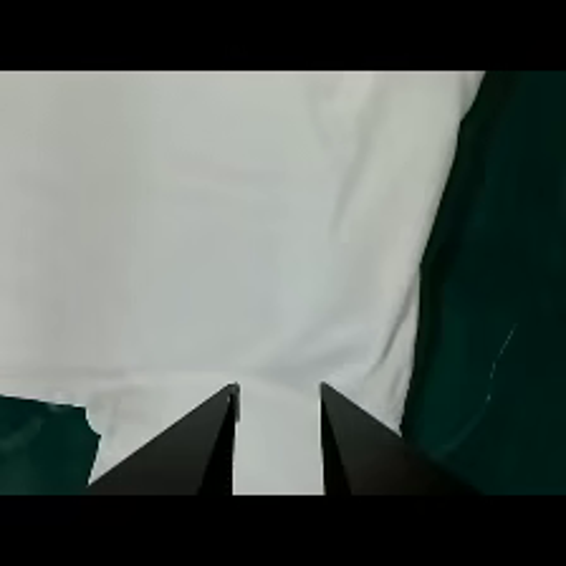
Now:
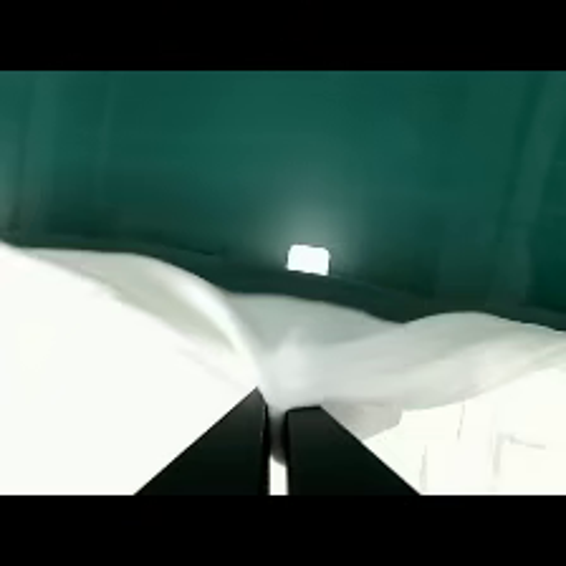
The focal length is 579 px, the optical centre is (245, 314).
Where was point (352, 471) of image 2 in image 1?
on the gripper
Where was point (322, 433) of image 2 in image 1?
on the gripper
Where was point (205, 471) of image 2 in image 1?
on the gripper
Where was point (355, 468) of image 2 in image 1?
on the gripper
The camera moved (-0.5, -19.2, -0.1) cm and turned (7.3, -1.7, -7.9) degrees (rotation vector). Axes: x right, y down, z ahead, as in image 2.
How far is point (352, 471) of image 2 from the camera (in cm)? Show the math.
Match in image 1: it moves with the camera, so can't triangulate
Depth by eye ~ 11.1 cm
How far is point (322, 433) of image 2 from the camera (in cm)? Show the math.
Match in image 1: it moves with the camera, so can't triangulate
Depth by eye ~ 13.0 cm
